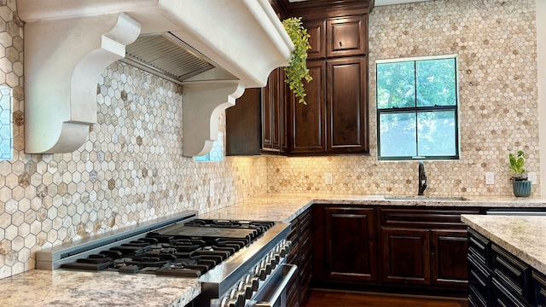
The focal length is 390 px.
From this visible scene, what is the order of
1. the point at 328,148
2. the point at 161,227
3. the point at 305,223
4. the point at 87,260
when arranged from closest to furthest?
the point at 87,260
the point at 161,227
the point at 305,223
the point at 328,148

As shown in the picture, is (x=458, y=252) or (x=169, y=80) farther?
(x=458, y=252)

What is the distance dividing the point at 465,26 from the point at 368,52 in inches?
40.6

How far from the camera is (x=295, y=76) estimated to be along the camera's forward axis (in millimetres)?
2955

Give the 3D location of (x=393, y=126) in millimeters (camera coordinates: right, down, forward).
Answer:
(1362, -303, 4363)

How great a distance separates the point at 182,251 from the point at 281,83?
2693mm

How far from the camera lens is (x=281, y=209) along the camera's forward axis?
9.66ft

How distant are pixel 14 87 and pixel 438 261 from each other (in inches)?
138

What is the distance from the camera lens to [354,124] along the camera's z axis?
399 centimetres

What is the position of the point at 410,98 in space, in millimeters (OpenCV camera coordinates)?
(1544, -617, 4332)

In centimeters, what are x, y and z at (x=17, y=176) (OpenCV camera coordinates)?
(-84, 8, 127)

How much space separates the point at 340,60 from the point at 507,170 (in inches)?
81.2

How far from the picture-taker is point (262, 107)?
10.5ft

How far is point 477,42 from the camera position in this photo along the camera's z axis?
409 cm

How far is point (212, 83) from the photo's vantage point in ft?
7.64

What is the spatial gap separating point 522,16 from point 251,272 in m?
4.11

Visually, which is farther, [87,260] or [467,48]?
[467,48]

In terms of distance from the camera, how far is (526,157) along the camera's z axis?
397 cm

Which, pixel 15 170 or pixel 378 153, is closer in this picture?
pixel 15 170

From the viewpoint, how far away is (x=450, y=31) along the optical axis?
13.6 feet

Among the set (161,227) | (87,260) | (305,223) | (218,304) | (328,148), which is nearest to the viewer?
(218,304)

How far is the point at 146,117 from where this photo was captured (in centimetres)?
206

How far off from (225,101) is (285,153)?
6.09 ft
